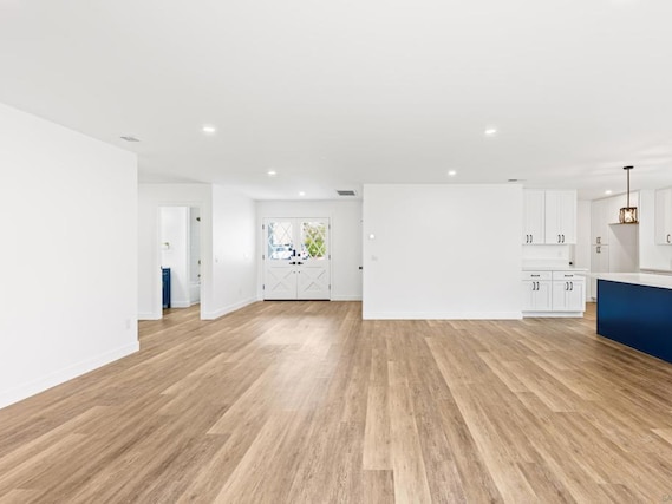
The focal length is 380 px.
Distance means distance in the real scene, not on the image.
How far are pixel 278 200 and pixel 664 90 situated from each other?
310 inches

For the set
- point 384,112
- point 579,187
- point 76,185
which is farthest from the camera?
point 579,187

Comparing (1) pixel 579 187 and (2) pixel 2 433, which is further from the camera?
(1) pixel 579 187

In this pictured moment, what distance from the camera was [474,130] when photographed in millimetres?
3847

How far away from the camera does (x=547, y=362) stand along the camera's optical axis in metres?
4.30

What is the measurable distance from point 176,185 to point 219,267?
1.73m

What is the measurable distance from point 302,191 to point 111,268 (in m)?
4.29

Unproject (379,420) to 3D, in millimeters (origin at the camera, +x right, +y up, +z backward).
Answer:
(338, -1293, -2889)

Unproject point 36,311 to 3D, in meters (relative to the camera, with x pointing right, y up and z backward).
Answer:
(-2.77, -0.55, -3.58)

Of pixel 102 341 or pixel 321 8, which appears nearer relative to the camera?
pixel 321 8

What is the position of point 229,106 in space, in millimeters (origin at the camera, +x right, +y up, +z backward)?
(-914, 1254, -3297)

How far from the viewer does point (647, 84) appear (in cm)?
275

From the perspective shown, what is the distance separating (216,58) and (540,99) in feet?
8.22

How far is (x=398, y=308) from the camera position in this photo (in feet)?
23.3

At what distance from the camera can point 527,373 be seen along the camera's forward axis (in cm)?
393

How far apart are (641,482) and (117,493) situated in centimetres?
289

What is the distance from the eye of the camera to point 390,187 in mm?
7066

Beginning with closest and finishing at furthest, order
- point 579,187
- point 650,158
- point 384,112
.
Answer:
point 384,112, point 650,158, point 579,187

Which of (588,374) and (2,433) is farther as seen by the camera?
(588,374)

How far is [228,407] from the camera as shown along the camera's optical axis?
3175mm

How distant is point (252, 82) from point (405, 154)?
98.0 inches

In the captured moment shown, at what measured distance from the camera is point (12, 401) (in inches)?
131

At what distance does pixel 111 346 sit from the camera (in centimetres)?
455
